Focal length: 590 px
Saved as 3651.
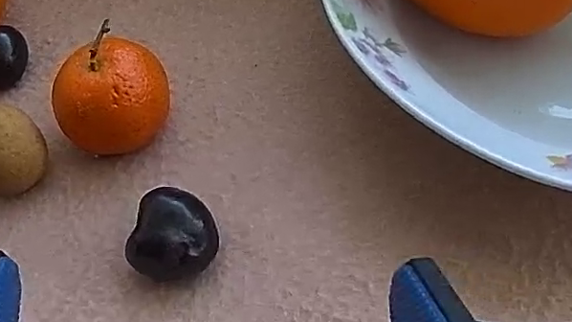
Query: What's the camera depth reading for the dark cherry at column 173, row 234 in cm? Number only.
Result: 14.8
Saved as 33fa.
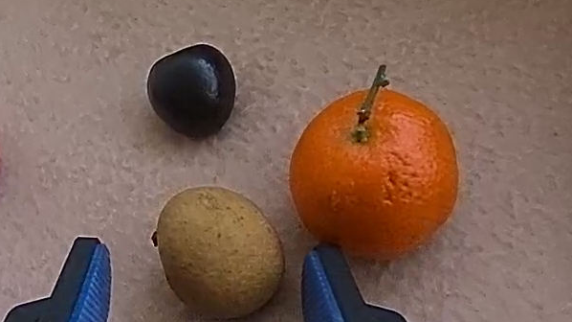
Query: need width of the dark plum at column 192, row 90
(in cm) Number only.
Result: 2.3
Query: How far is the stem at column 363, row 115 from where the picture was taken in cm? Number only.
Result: 11.7
